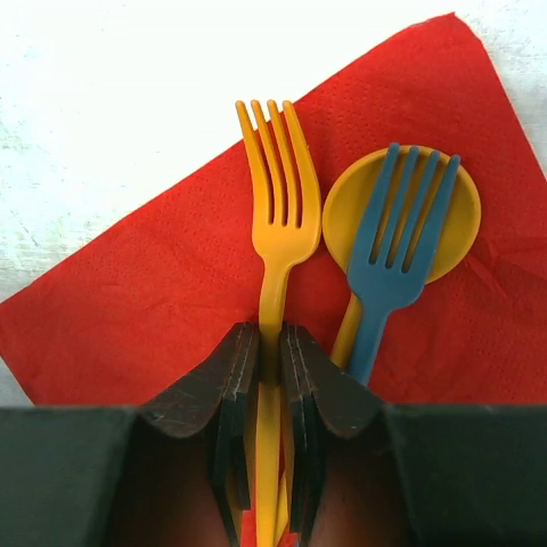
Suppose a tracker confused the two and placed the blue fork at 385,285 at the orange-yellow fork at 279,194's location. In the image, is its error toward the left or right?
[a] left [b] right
a
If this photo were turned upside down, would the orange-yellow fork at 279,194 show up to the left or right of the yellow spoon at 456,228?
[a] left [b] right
b
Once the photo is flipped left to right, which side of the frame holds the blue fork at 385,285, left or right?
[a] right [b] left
b
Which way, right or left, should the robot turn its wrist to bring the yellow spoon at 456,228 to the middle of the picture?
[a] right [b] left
a
